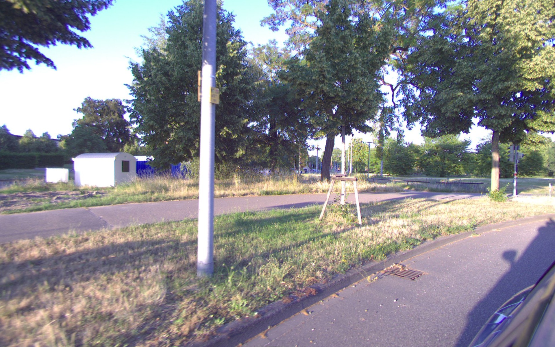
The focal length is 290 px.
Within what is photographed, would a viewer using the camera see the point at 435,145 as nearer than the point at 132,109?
No

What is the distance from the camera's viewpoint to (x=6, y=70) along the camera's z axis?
13.2ft

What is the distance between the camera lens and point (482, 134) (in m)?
54.1

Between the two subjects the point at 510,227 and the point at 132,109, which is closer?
the point at 510,227

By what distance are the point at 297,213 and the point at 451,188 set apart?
57.5 feet

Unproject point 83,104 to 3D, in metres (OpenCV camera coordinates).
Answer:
(-43.99, -14.65, 66.21)

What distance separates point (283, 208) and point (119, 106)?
928 cm

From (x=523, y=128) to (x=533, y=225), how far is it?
740 cm

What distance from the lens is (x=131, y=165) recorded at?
21.5m

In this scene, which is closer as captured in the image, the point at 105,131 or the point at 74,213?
the point at 74,213

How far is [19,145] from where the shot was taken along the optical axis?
7299 centimetres

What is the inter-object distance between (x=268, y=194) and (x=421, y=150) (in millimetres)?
53062

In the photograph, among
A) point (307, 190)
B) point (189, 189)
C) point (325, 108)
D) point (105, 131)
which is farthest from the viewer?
point (105, 131)

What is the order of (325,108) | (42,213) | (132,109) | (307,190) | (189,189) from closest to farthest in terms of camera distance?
(325,108) < (42,213) < (132,109) < (189,189) < (307,190)

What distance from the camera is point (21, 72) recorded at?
4.06 metres

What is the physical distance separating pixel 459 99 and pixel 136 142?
14576 mm

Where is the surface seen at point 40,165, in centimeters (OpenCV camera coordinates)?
(-3765, -74, 4637)

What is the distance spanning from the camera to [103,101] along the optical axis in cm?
6648

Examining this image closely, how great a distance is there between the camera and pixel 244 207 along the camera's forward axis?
33.3 ft

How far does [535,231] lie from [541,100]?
8682mm

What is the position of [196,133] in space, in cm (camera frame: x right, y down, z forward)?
(-364, -166, 1357)

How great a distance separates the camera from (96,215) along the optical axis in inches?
315

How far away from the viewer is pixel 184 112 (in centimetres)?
1292
